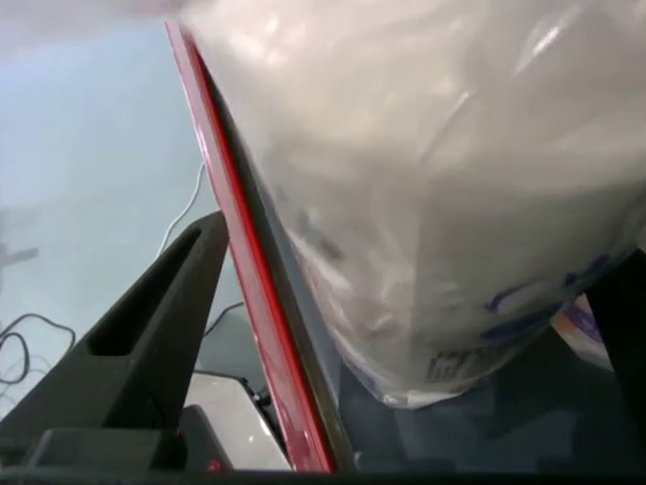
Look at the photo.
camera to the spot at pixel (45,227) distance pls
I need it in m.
1.36 meters
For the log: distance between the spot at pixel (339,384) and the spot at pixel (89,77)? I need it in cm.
172 centimeters
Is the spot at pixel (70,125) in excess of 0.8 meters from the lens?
Yes
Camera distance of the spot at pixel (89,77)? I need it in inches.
62 inches
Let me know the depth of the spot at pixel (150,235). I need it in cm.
129 centimeters
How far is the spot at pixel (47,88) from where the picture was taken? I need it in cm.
160 centimeters
